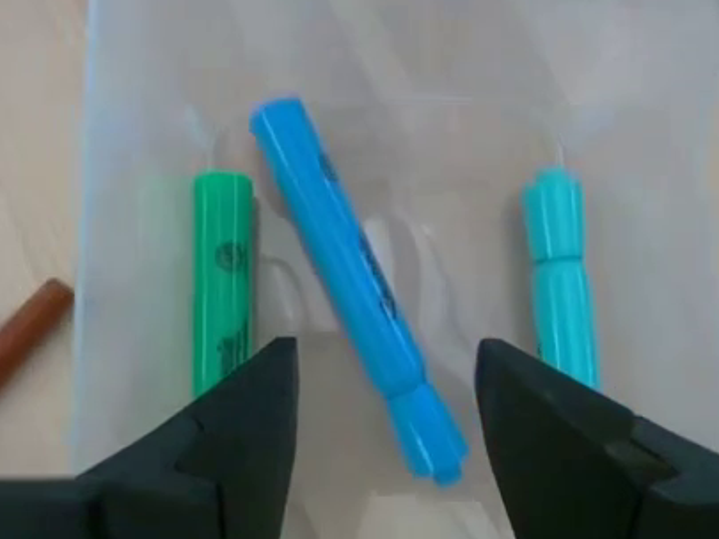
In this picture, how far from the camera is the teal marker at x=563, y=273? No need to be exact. approx. 7 inches
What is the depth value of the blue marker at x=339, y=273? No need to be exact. approx. 6 inches
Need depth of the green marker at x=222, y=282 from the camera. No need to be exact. approx. 6 inches
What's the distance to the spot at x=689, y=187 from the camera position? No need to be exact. approx. 8 inches
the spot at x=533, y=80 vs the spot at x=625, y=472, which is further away the spot at x=533, y=80
